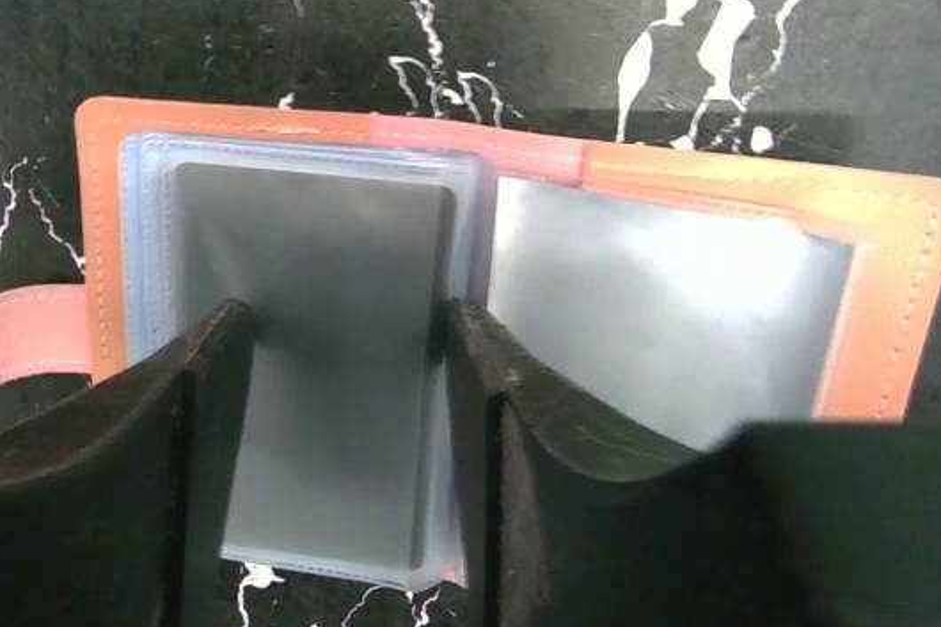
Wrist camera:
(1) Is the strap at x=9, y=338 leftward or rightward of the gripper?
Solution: left
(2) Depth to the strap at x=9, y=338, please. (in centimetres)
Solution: 16.2
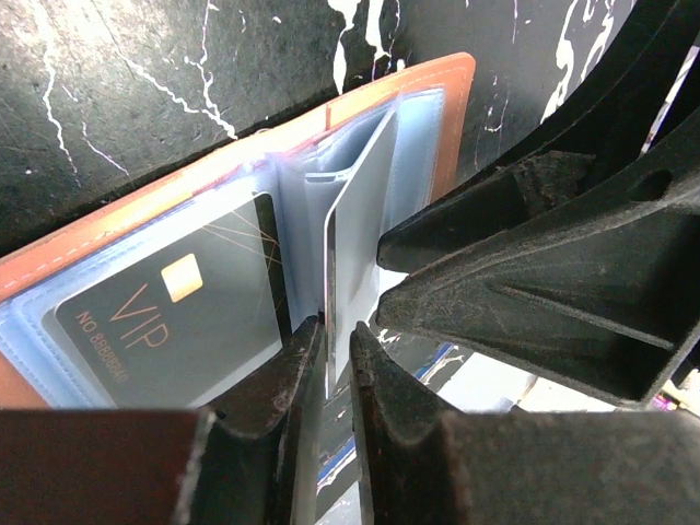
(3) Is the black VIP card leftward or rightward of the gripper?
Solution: left
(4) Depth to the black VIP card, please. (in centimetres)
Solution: 12.4
